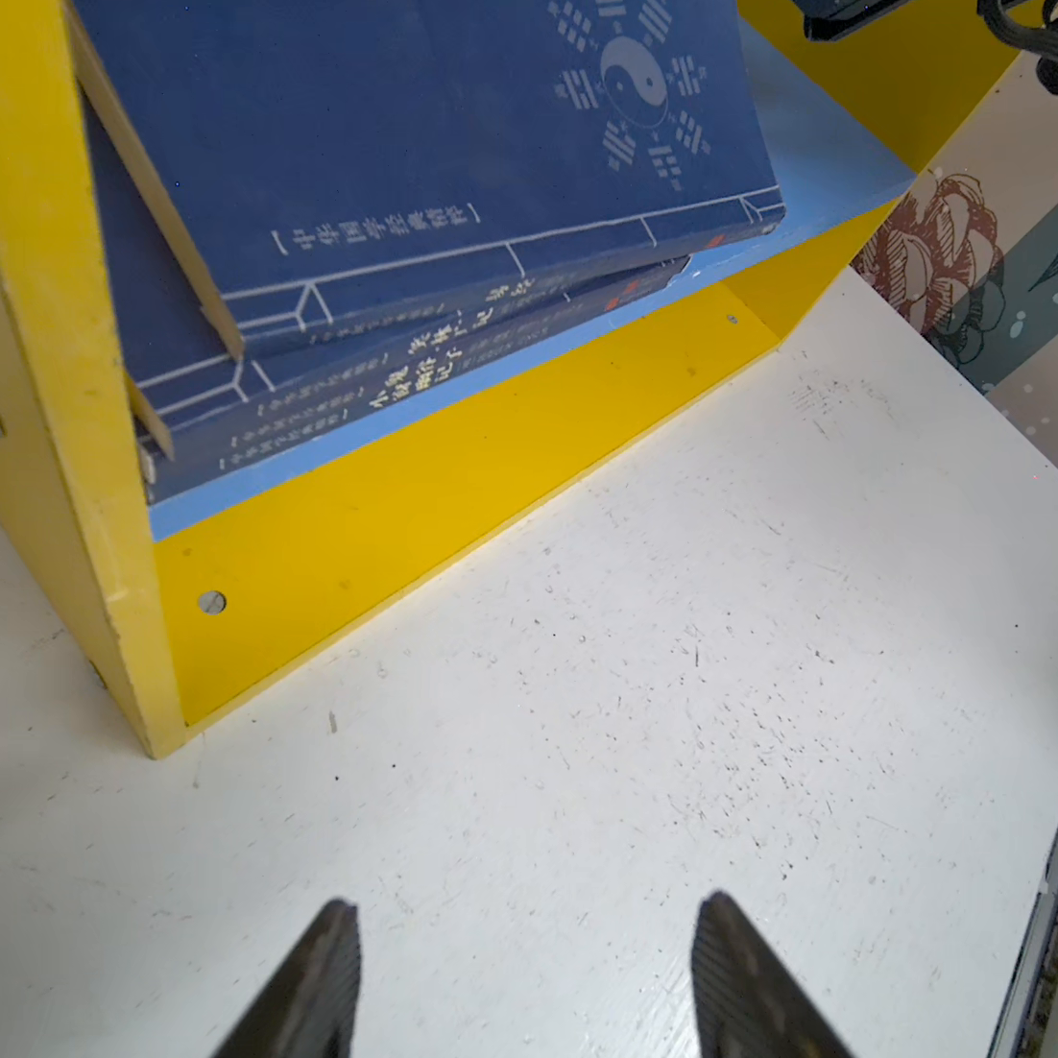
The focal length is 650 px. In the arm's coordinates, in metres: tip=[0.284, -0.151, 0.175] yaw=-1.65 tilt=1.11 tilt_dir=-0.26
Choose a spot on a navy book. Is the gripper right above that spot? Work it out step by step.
Navy book: at (392, 156)
Where the gripper would land: (359, 996)
Gap right in the image ≈ -0.038 m, ignoring height (the point only appears right of the landing spot because of the viewpoint)
Gap up in the image ≈ 0.131 m
Image right, in the arm's axes = (cos(yaw), sin(yaw)) = (cos(-1.65), sin(-1.65)) = (-0.079, -0.997)
Image up, in the arm's axes = (-sin(yaw), cos(yaw)) = (0.997, -0.079)
Move = gap right × image right + gap up × image up = -0.038 × (-0.079, -0.997) + 0.131 × (0.997, -0.079) = (0.134, 0.028) m
Goal = tip + move = (0.284, -0.151) + (0.134, 0.028) = (0.418, -0.123) m
Length of the move = √(0.134² + 0.028²) = 0.137 m
Lined up (within 0.02 m)? 0.137 ≥ 0.02, so no
